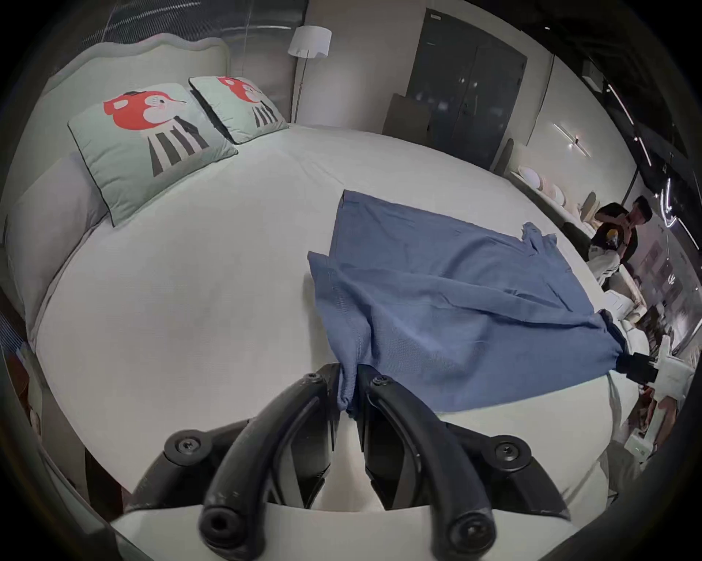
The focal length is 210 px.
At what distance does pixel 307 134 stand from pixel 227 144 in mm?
405

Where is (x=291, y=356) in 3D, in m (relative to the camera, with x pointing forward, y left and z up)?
(0.161, 0.049, -0.063)

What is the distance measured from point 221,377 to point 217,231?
0.204m

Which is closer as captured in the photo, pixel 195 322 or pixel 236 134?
pixel 195 322

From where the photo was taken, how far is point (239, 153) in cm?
49.7

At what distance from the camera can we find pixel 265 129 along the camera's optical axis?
0.673m

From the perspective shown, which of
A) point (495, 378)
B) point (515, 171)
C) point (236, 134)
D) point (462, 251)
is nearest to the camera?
point (495, 378)

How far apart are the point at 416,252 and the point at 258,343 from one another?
0.208 metres

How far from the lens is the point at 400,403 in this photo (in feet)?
0.221

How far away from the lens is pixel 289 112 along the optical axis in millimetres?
1799

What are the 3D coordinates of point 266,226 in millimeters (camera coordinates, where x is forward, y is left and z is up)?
(267, 118, 74)

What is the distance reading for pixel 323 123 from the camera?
208.6 centimetres

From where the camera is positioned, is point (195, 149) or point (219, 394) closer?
point (219, 394)

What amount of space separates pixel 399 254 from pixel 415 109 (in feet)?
6.233

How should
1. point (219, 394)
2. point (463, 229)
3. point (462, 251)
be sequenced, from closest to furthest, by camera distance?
1. point (219, 394)
2. point (462, 251)
3. point (463, 229)

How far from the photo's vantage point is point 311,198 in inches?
13.28

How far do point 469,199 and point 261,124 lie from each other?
32.33 inches

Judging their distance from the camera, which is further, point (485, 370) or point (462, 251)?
point (462, 251)

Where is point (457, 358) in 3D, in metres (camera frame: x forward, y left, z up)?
(0.160, -0.093, -0.069)

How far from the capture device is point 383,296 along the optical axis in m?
0.196

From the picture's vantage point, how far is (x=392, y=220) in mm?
315

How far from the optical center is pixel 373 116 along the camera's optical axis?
1.987 metres

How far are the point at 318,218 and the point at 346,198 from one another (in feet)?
0.258
